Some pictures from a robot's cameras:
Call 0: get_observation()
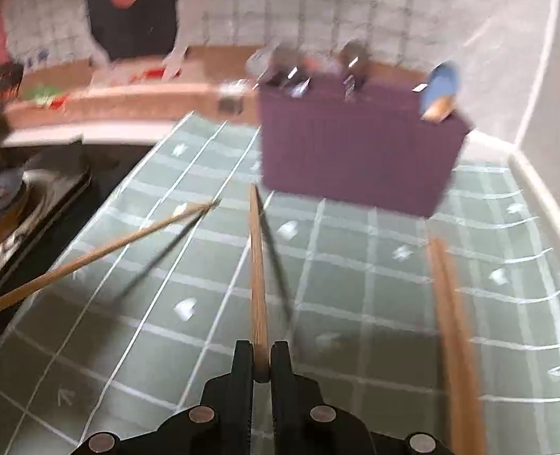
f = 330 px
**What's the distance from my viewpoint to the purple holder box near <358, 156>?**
approx. 27.4 cm

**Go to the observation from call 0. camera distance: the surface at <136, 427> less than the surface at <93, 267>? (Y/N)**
Y

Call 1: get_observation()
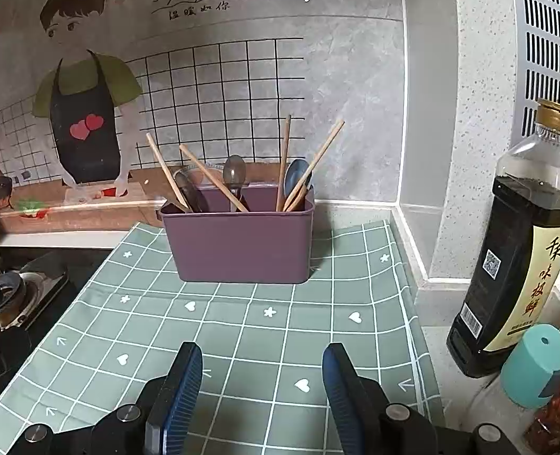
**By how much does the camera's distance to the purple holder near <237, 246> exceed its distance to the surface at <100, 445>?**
approx. 34.2 cm

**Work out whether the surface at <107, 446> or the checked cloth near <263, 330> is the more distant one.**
the checked cloth near <263, 330>

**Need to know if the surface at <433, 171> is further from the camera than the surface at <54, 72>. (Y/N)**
N

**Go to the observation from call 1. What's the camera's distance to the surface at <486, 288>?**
approx. 24.3 cm

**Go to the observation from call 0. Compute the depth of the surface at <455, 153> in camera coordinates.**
approx. 25.1 cm

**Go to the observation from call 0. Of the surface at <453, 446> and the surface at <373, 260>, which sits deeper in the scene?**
the surface at <373, 260>

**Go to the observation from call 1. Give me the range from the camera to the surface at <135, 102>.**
approx. 47.2 cm

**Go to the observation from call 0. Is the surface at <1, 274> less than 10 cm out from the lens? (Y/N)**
N

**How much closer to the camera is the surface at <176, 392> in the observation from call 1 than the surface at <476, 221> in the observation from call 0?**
22.4 cm

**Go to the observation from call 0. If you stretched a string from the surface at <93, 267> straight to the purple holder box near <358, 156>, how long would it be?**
approx. 24.2 cm

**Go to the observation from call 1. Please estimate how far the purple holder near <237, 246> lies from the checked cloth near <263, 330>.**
approx. 11.0 cm

